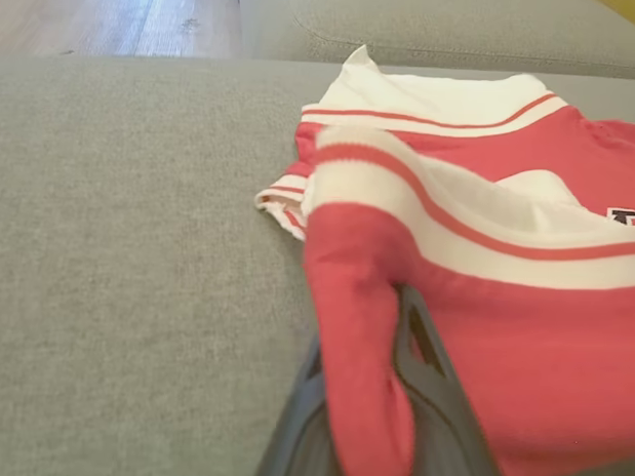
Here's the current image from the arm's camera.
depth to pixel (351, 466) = 7 centimeters
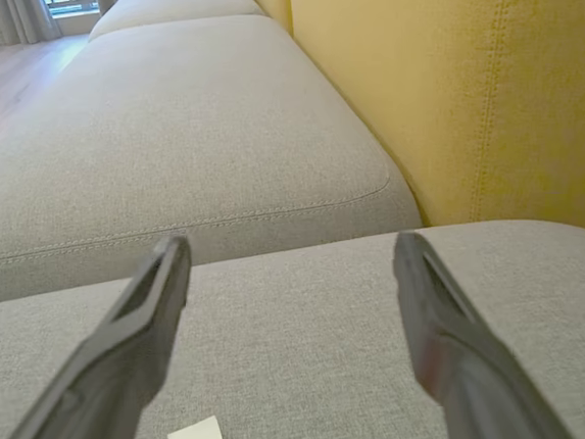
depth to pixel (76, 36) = 330 centimeters
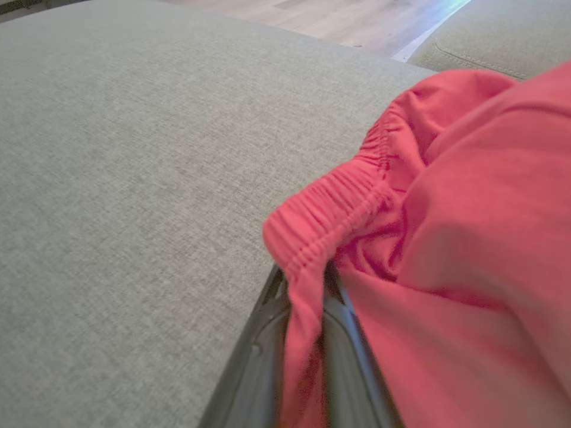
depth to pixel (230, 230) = 12 centimeters
